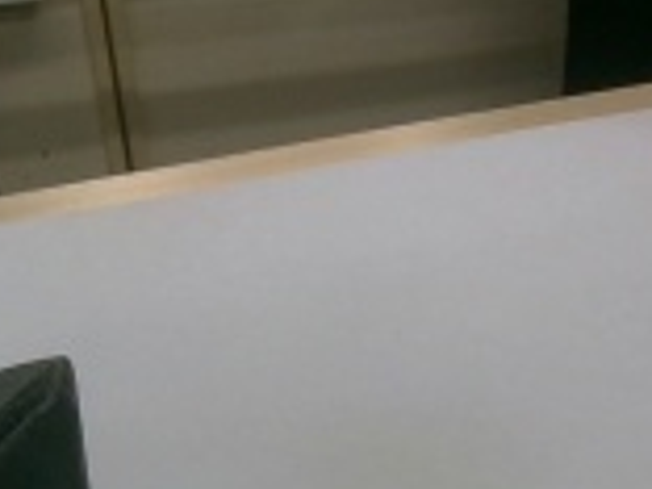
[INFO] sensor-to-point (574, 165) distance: 46.7cm
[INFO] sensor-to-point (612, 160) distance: 47.0cm
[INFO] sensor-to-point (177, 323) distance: 33.1cm
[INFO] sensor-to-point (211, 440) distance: 26.5cm
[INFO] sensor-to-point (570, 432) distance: 25.9cm
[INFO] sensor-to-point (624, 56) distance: 155.9cm
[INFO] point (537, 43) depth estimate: 190.6cm
